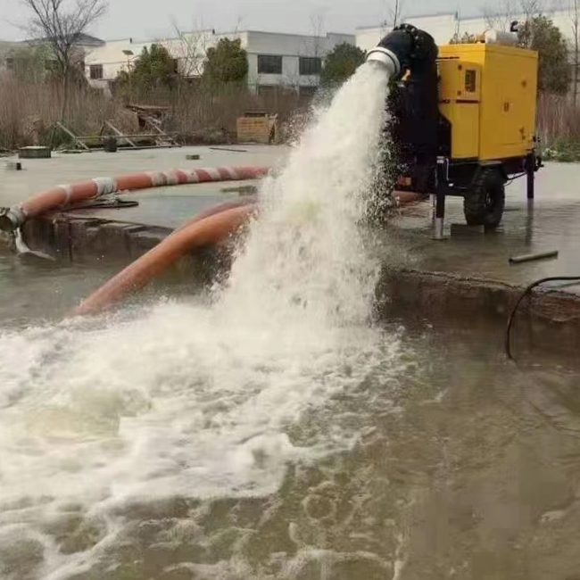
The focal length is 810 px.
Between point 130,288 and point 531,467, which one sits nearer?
point 531,467

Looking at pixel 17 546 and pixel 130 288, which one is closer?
pixel 17 546

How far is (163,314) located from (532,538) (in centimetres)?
348

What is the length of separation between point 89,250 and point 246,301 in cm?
294

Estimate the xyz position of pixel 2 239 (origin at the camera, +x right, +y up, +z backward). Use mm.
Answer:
(-3245, 569, -9102)

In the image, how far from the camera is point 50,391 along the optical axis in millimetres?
4336

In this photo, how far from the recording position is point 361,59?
110ft

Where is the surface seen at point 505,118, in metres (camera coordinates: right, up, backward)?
(1.87, 1.49, -7.00)

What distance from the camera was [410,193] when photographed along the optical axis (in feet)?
24.5

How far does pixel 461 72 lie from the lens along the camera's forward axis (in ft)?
21.0

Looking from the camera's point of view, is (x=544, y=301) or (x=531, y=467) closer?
(x=531, y=467)

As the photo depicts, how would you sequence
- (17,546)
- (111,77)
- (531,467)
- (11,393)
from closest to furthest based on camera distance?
(17,546) → (531,467) → (11,393) → (111,77)

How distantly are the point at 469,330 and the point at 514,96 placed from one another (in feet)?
8.92

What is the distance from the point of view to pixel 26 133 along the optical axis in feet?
76.4

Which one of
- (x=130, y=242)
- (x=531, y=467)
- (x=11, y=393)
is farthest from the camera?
(x=130, y=242)

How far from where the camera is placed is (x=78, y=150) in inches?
848

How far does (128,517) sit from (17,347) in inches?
93.2

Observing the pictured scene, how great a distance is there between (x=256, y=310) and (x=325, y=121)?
65.7 inches

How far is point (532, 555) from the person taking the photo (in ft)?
9.25

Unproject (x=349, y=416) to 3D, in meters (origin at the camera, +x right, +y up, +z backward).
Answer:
(0.30, -0.63, -4.05)

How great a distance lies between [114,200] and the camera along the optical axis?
955cm

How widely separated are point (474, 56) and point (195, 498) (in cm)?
475

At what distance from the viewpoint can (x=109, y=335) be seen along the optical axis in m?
5.34
